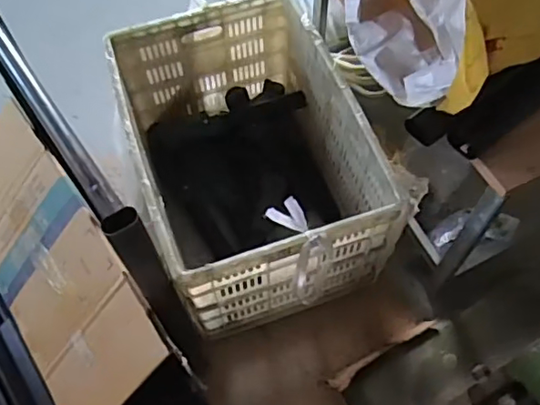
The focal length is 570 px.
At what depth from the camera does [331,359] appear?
136.6 cm

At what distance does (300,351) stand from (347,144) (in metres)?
0.515

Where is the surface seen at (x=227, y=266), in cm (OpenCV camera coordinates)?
(-8.2, 12.2, 107.6)

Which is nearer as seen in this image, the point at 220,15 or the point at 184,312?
the point at 184,312

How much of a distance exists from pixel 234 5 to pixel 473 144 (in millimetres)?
855

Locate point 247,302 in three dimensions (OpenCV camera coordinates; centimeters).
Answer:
(-5.2, 22.6, 127.3)

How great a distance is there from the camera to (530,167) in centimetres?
77.3

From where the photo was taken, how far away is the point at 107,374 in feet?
3.011

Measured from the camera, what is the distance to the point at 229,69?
1576mm

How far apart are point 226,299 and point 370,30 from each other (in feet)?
2.177

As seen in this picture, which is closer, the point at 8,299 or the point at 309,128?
the point at 8,299

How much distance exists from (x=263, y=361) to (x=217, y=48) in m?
0.813

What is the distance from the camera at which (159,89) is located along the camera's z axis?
1.541 m

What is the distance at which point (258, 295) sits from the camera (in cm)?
126.4

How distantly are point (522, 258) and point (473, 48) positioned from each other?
782 millimetres

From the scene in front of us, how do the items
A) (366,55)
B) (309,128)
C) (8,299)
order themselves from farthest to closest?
(309,128) > (8,299) > (366,55)

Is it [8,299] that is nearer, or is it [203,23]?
[8,299]

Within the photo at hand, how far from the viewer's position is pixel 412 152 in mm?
1510

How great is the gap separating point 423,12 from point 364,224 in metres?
0.514

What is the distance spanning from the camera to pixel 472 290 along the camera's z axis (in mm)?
1366

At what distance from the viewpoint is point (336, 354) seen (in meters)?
1.376

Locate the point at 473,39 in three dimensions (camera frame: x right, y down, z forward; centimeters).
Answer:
(22.9, -18.3, 64.1)

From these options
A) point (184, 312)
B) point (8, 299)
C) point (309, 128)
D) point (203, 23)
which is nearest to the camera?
point (8, 299)
